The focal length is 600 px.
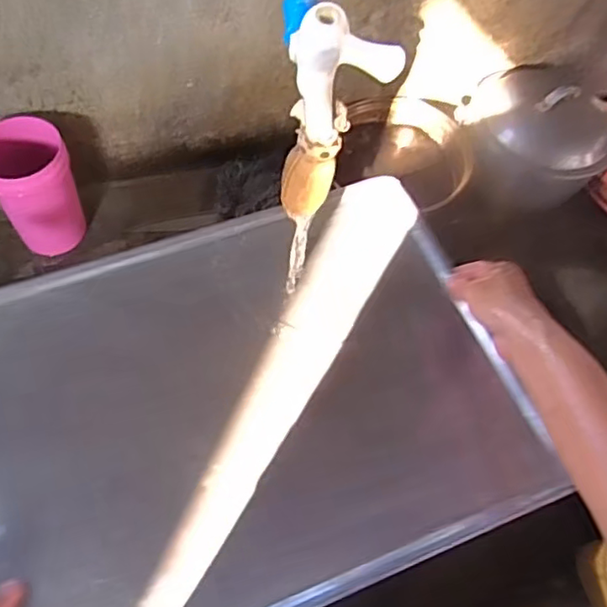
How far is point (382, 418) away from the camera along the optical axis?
1.623ft

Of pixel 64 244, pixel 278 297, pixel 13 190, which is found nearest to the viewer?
pixel 278 297

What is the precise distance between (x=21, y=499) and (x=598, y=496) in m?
0.402

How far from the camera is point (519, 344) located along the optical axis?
459mm

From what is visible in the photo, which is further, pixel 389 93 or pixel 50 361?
pixel 389 93

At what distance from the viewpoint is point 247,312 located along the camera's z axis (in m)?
0.533

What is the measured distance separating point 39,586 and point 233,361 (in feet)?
0.723

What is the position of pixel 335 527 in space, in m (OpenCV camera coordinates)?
(0.023, 0.173, 0.463)

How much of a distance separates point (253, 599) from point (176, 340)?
0.211m

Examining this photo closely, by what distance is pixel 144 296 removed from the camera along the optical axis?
0.520 m

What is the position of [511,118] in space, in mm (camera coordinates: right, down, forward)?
(223, -200, 676)

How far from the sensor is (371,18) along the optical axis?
640mm

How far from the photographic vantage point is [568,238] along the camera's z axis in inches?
29.39

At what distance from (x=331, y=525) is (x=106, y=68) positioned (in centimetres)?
48.8

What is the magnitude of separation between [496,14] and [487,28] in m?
0.016

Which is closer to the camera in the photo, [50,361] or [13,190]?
[50,361]

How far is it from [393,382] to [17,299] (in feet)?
1.094

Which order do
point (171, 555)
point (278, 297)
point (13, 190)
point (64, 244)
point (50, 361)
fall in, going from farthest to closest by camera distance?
point (64, 244)
point (13, 190)
point (278, 297)
point (50, 361)
point (171, 555)

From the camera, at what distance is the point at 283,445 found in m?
0.482

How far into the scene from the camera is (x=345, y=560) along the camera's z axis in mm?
456

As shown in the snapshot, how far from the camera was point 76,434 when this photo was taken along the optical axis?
45.8 cm

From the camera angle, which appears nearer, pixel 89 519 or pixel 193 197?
pixel 89 519

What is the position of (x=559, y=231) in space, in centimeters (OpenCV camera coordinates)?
(30.2, -8.5, 74.4)
